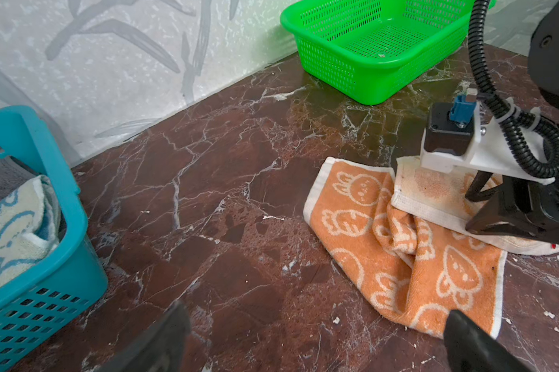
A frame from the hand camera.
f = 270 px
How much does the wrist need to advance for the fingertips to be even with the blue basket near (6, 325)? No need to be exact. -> 8 centimeters.
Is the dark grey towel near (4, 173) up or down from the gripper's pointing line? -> Down.
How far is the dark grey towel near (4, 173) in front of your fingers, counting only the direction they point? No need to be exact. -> 21 centimeters.
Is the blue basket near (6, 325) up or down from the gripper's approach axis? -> Down.
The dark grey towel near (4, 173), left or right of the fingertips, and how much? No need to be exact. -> 35 centimeters left.
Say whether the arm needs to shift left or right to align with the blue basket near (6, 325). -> Left.
